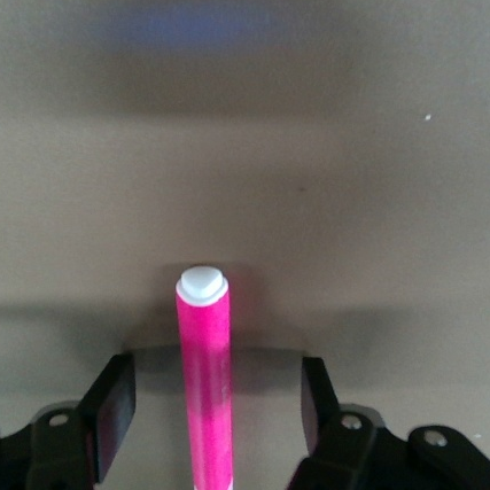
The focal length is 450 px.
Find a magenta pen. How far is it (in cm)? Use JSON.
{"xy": [202, 289], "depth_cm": 12.9}
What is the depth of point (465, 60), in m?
0.112
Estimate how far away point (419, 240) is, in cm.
13.5
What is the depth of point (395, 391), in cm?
16.2
